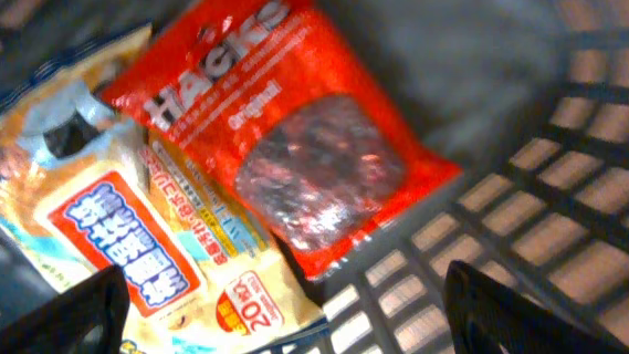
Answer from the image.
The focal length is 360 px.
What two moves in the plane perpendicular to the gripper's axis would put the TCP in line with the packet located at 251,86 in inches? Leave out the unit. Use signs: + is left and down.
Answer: [+0.7, -1.0]
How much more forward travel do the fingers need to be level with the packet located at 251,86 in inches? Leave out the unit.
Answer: 4.0
